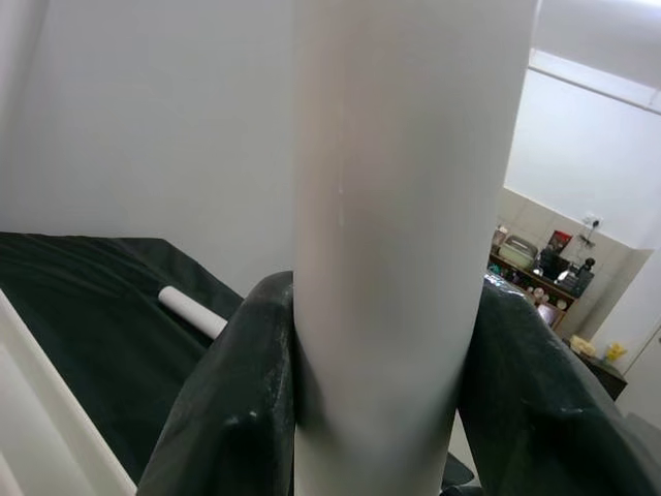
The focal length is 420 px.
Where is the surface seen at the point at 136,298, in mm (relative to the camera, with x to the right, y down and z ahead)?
(-257, 63, 544)

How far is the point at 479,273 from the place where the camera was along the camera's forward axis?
6.4cm

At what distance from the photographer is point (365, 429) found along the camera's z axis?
69mm

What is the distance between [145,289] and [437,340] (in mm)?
585

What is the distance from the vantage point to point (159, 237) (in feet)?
2.565

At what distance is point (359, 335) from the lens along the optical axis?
6.2 cm

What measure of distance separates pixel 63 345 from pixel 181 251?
377 mm

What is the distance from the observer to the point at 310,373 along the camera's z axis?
69 millimetres

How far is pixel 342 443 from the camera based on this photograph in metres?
0.072

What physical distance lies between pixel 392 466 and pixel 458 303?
1.24 inches

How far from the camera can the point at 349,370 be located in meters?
0.065

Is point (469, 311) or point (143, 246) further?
point (143, 246)

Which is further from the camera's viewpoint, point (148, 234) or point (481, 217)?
point (148, 234)

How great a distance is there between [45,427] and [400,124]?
1.194 ft

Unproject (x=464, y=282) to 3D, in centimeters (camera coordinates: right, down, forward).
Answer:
(1.9, 0.5, 6.2)

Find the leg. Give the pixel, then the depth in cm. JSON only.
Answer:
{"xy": [398, 226], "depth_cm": 5.7}

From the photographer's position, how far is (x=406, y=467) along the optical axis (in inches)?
2.85

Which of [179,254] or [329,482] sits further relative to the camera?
[179,254]
